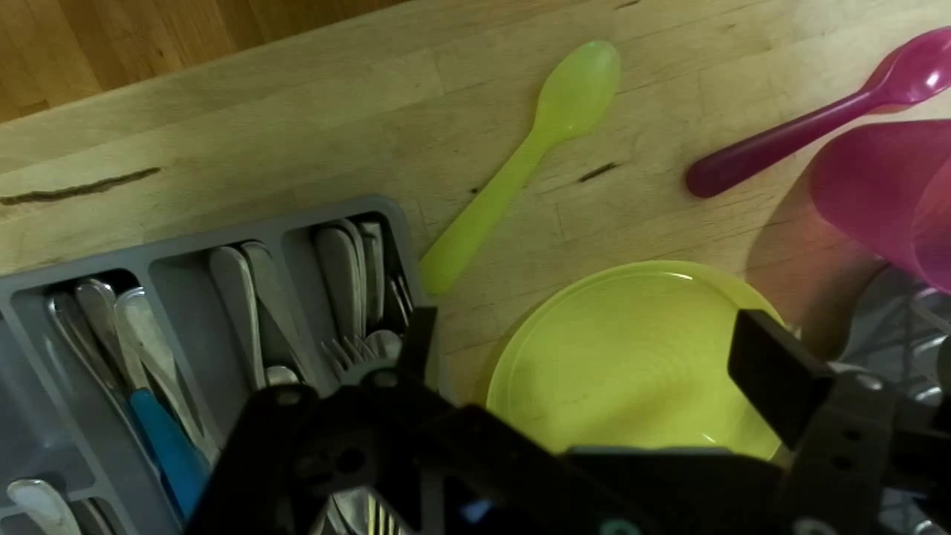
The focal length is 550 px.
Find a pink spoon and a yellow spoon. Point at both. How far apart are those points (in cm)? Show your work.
Pink spoon: at (787, 145), depth ~ 29.0 cm
Yellow spoon: at (513, 178), depth ~ 28.9 cm
Difference in the image plane ~ 14.7 cm
Depth difference = 29.0 - 28.9 = 0.1 cm
Straight-line distance = sqrt(difference in the image plane**2 + depth difference**2) = sqrt(14.7**2 + 0.1**2) = 14.7 cm
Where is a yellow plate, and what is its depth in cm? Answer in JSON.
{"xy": [624, 357], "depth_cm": 33.1}
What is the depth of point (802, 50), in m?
0.28
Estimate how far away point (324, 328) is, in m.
0.28
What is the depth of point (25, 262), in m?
0.29
